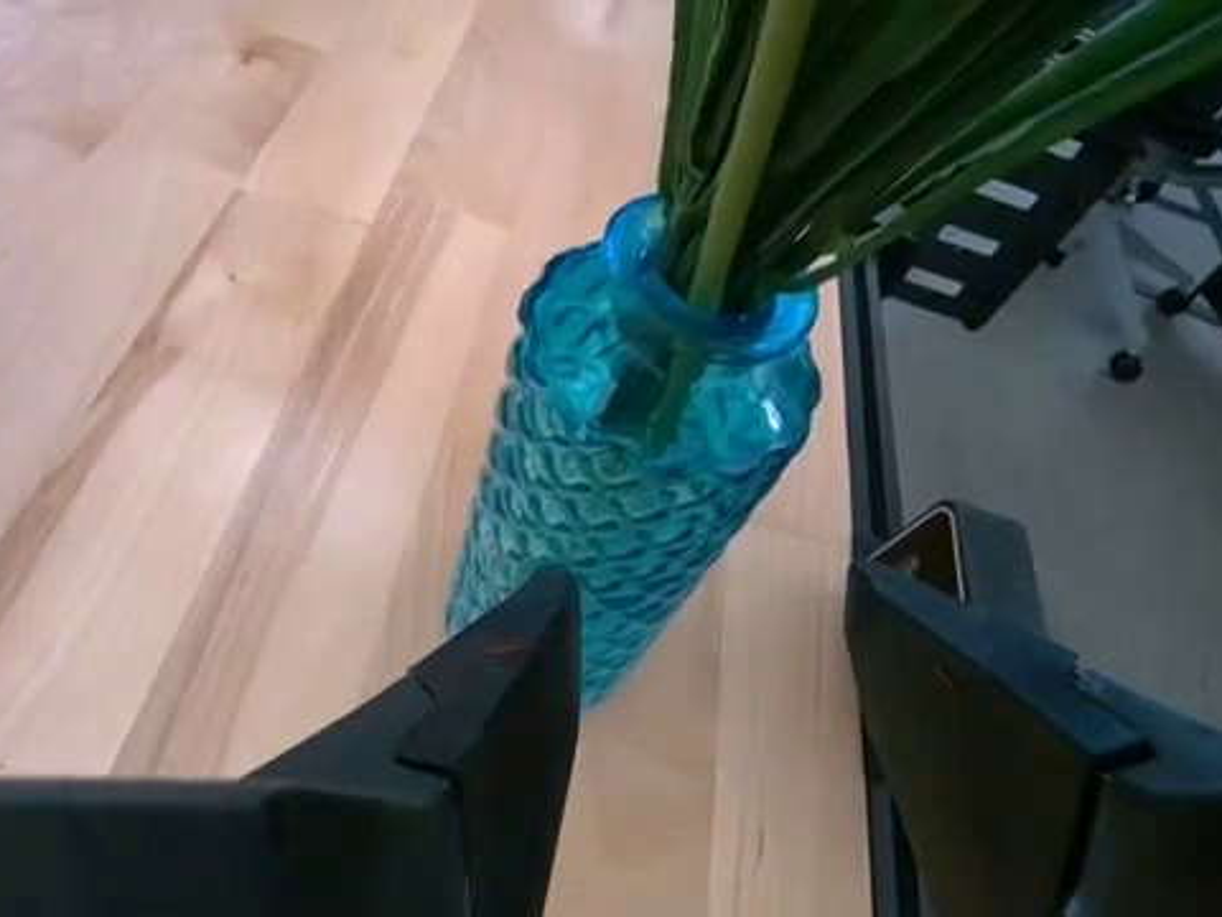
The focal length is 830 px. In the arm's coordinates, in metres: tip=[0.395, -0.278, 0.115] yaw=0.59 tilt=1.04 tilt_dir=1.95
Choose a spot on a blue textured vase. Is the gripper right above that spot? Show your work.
Blue textured vase: pixel (622, 510)
Where the gripper would land: (510, 834)
Gap right in the image ≈ -0.005 m, ignoring height (the point only appears right of the landing spot because of the viewpoint)
Gap up in the image ≈ 0.028 m
Image right, in the arm's axes = (cos(yaw), sin(yaw)) = (cos(0.59), sin(0.59)) = (0.831, 0.556)
Image up, in the arm's axes = (-sin(yaw), cos(yaw)) = (-0.556, 0.831)
Move = gap right × image right + gap up × image up = -0.005 × (0.831, 0.556) + 0.028 × (-0.556, 0.831) = (-0.020, 0.020) m
New position = tip + move = (0.395, -0.278) + (-0.020, 0.020) = (0.375, -0.258) m
Length of the move = √((-0.020)² + 0.020²) = 0.028 m
Lined up (within 0.02 m)? 0.028 ≥ 0.02, so no
